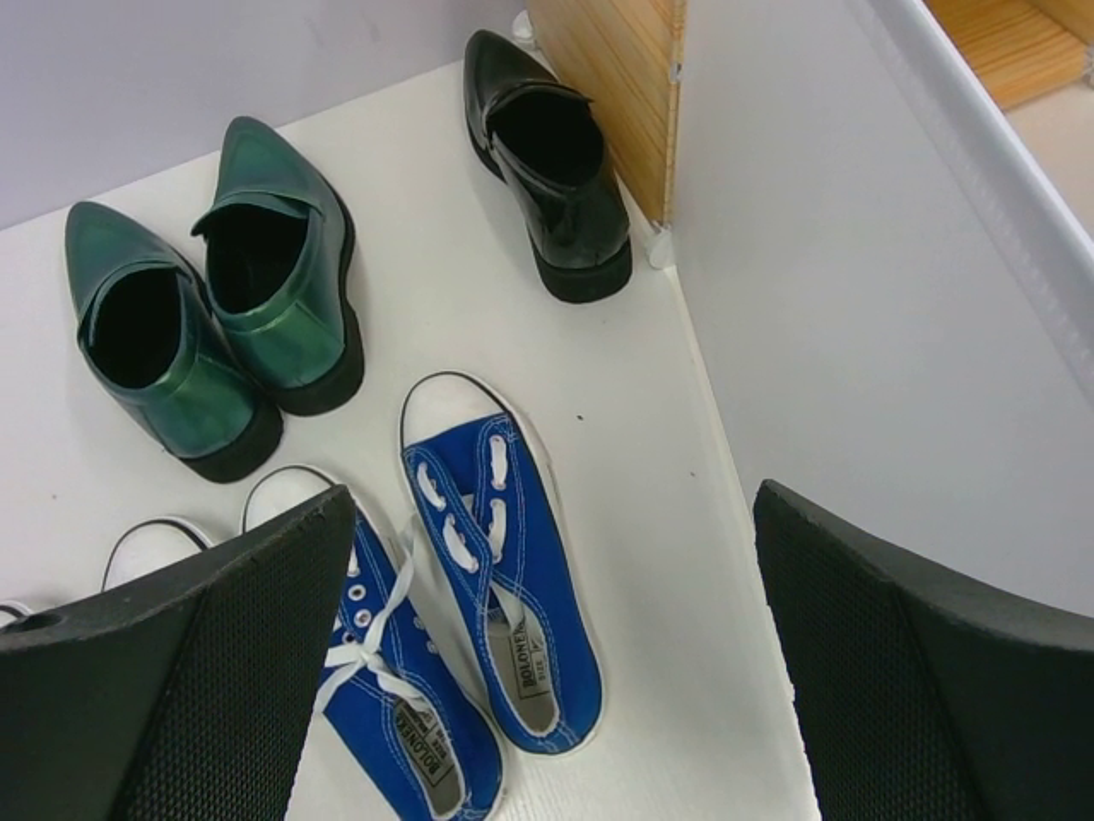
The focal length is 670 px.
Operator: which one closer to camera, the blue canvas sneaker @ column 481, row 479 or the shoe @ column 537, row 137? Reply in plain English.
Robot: When the blue canvas sneaker @ column 481, row 479 and the shoe @ column 537, row 137 are compared by distance to the camera, the closer is the blue canvas sneaker.
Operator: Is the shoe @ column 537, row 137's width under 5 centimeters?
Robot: No
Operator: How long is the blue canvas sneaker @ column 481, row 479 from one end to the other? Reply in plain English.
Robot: The estimate for the length of the blue canvas sneaker @ column 481, row 479 is 24.5 centimeters.
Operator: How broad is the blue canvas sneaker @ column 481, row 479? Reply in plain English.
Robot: A gripper closing on the blue canvas sneaker @ column 481, row 479 needs an opening of about 7.3 centimeters.
